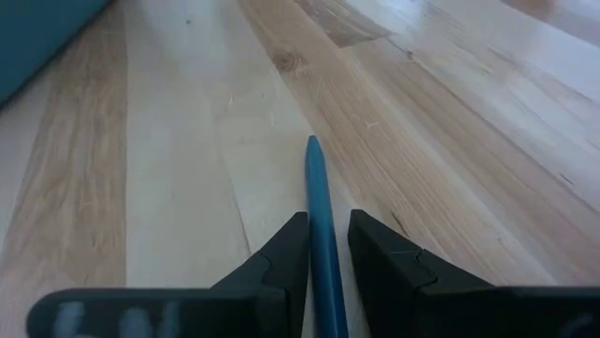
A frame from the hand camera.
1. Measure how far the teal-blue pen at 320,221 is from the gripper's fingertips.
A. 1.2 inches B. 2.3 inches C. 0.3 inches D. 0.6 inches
A.
